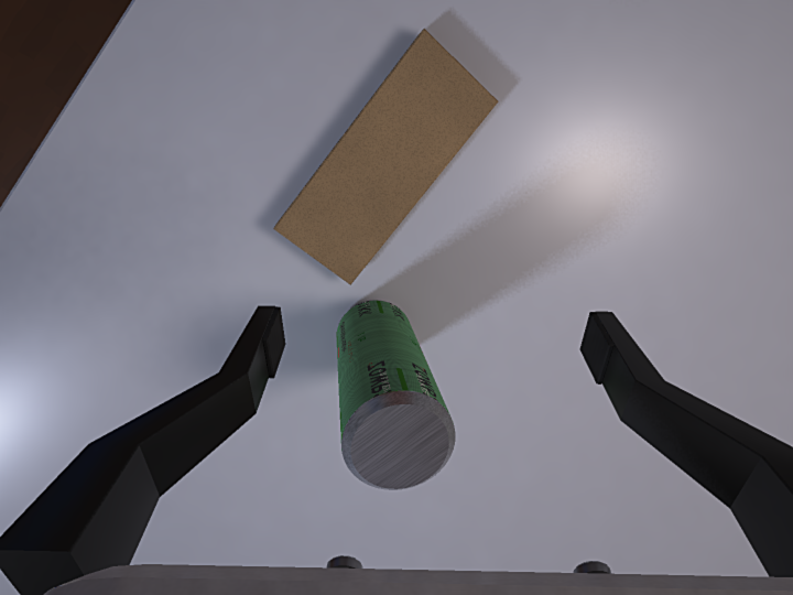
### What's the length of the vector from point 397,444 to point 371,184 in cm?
about 16 cm

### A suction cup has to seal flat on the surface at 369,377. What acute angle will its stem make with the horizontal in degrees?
about 0°

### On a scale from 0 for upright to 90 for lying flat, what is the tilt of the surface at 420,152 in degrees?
about 90°

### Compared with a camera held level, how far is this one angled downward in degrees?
about 70°

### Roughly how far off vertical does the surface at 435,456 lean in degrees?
about 90°

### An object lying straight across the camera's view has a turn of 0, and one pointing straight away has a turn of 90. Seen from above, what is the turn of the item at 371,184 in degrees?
about 50°

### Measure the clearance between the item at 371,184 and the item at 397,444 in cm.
about 2 cm

